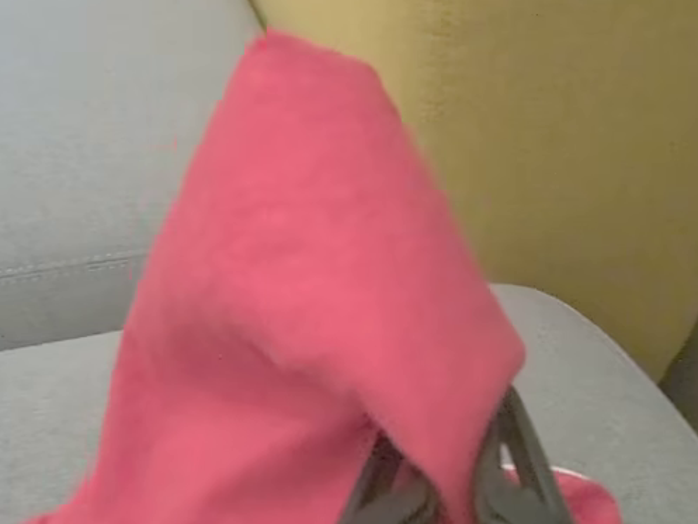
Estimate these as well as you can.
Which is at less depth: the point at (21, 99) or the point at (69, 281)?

The point at (69, 281).

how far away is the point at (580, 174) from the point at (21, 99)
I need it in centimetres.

47.5 cm.

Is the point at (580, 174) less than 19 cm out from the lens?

No.

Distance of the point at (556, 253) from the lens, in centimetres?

48.4 cm.

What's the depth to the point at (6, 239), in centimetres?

49.6 cm.

